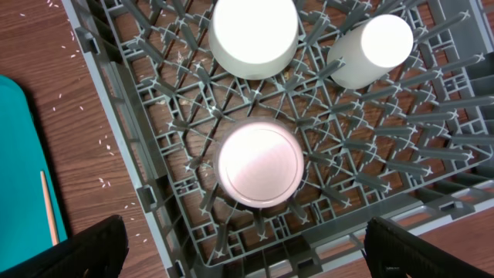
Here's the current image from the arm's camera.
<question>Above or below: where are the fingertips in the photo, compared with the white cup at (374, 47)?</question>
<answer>below</answer>
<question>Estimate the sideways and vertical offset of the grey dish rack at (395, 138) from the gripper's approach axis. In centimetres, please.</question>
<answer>22.2 right and 8.3 down</answer>
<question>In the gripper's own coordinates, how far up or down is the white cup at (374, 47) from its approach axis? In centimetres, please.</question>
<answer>4.9 up</answer>
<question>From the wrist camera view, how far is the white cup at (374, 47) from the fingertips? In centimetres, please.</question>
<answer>25.1</answer>
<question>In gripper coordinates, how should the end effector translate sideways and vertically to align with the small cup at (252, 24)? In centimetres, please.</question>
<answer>0.7 right and 7.1 up</answer>
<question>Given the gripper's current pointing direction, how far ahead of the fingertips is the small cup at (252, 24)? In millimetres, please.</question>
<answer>236</answer>
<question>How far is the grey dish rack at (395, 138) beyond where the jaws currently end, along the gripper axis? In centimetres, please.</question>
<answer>26.6</answer>
